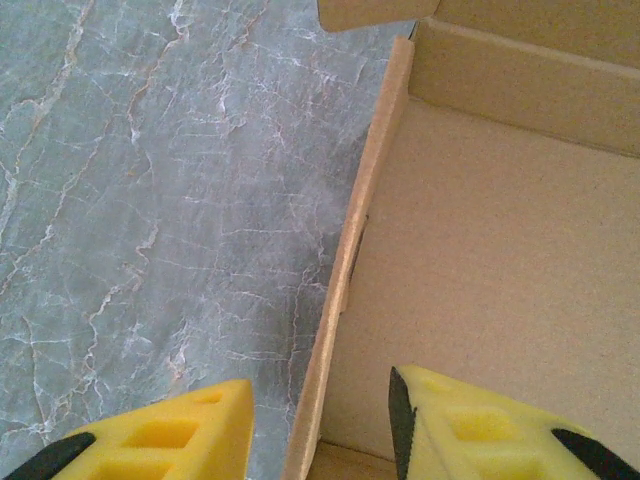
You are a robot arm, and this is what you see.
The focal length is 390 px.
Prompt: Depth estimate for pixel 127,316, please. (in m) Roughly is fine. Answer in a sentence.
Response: The camera sees pixel 127,316 at a depth of 0.16 m.

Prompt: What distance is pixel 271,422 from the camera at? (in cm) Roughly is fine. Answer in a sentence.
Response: The distance between the lens and pixel 271,422 is 15 cm.

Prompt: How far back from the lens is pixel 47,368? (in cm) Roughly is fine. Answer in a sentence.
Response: The z-distance from the camera to pixel 47,368 is 16 cm.

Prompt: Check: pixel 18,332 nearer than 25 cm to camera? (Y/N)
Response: Y.

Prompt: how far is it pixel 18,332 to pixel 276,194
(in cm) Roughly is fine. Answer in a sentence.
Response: Taking depth into account, pixel 18,332 and pixel 276,194 are 12 cm apart.

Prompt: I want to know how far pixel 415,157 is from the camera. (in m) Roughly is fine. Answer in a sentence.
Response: Pixel 415,157 is at a depth of 0.15 m.

